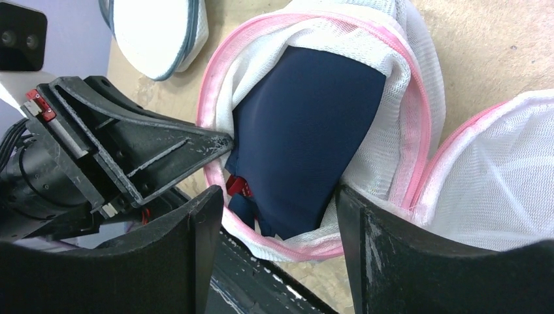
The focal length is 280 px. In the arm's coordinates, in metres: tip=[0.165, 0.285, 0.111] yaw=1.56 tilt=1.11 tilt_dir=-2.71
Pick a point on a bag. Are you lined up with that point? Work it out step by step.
Bag: pixel (374, 32)
Going straight down, the gripper lands at: (281, 190)
Gap right in the picture ≈ 0.050 m
Gap up in the picture ≈ 0.072 m
Picture right, in the arm's axes = (cos(yaw), sin(yaw)) = (cos(1.56), sin(1.56)) = (0.011, 1.000)
Picture up, in the arm's axes = (-sin(yaw), cos(yaw)) = (-1.000, 0.011)
Move = gap right · picture right + gap up · picture up = 0.050 · (0.011, 1.000) + 0.072 · (-1.000, 0.011) = (-0.071, 0.051) m
Goal = tip + move = (0.165, 0.285) + (-0.071, 0.051) = (0.094, 0.336) m
Distance to move = √((-0.071)² + 0.051²) = 0.087 m
Lined up (within 0.02 m)? 0.087 ≥ 0.02, so no
